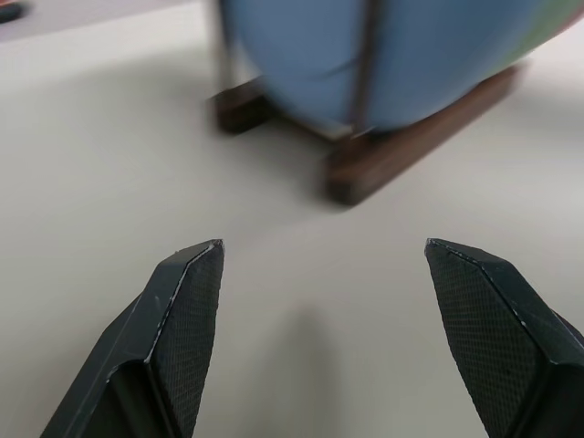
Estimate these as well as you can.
Camera-to-spot at (407, 170) range? about 21.2 cm
Estimate the camera's range to the spot at (301, 364). about 12.0 cm
Relative to the camera, is the spot at (474, 285) farther off than the spot at (269, 373)? (Y/N) N
depth from camera for the spot at (503, 420) about 6.7 cm
Could you estimate how far the spot at (161, 423) is from the camera? about 6.2 cm
Find out if the spot at (535, 319) is farther than 3 cm from the camera
(Y/N) Y
